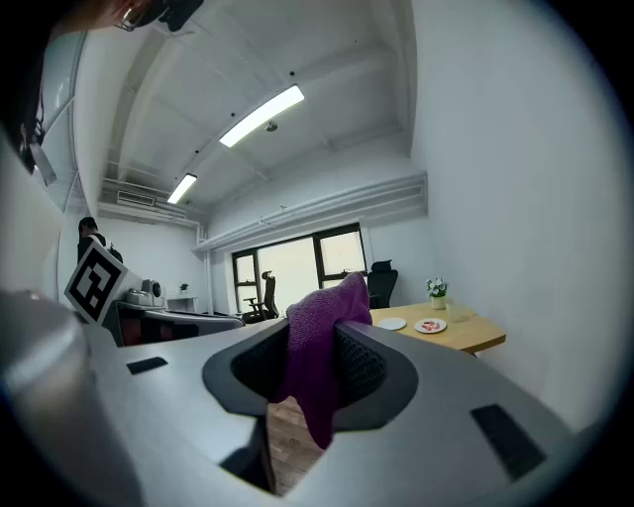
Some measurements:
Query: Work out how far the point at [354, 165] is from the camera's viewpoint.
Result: Roughly 2.317 m
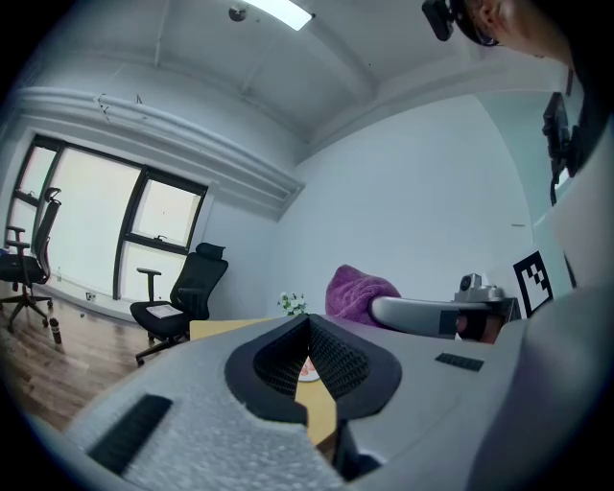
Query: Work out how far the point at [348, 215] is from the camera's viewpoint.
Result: Roughly 1.231 m
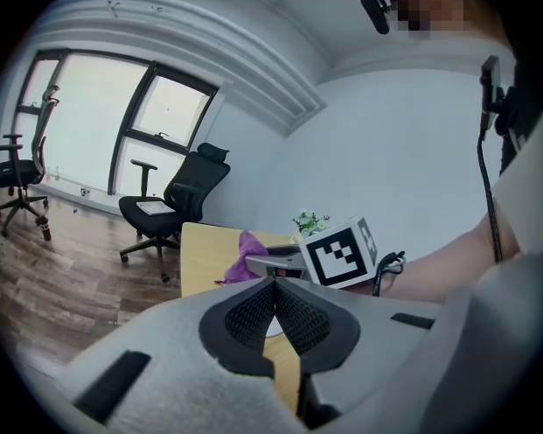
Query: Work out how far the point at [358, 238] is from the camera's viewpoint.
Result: Roughly 0.118 m
